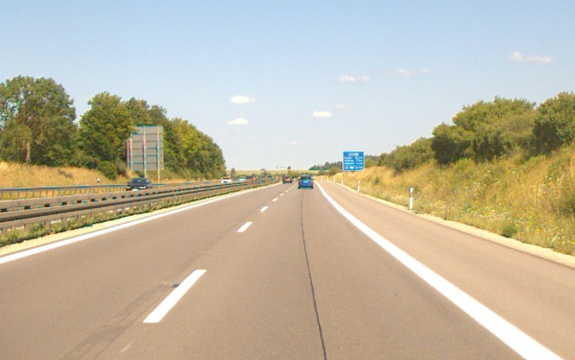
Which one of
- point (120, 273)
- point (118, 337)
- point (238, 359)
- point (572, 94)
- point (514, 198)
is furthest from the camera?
point (572, 94)

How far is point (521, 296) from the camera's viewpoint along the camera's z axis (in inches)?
539

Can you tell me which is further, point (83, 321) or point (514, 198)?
point (514, 198)

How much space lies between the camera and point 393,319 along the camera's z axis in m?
11.3

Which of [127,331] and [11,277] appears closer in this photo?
[127,331]

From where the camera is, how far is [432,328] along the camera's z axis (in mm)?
10726

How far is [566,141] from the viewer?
45.3m

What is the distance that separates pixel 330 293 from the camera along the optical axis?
45.1 feet

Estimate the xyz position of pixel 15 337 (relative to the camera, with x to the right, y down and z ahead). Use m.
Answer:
(-2.58, 1.42, 9.91)

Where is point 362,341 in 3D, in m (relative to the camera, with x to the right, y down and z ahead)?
(0.72, 1.47, 9.96)

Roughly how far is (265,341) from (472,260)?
10378 millimetres

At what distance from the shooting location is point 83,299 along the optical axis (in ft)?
42.6

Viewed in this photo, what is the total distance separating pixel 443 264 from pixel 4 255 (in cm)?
829

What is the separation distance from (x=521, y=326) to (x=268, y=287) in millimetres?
4567

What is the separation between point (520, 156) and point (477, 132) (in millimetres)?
14707

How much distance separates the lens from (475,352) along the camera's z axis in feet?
30.3

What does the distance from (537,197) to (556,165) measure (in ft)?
8.16

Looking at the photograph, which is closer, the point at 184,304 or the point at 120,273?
the point at 184,304

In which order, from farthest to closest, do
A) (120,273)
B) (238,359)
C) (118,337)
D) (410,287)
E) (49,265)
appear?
1. (49,265)
2. (120,273)
3. (410,287)
4. (118,337)
5. (238,359)

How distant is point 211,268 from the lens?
17.4 m

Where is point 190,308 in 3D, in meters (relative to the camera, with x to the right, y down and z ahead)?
(-1.13, 1.43, 12.14)

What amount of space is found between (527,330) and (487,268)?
7.27 metres

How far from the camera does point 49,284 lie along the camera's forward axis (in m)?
14.6
